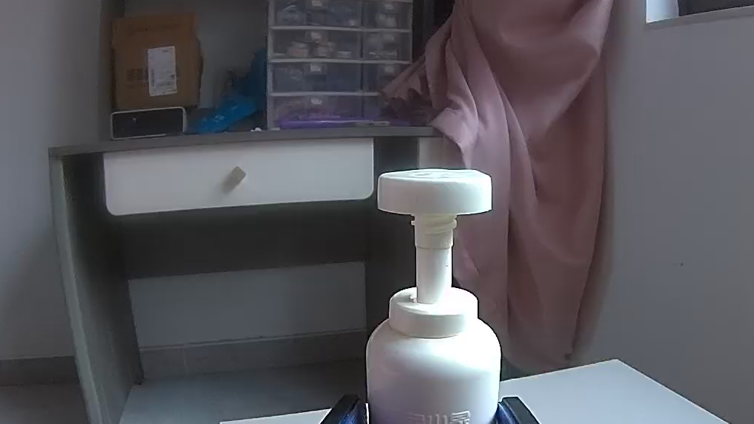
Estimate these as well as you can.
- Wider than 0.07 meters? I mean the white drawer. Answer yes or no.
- yes
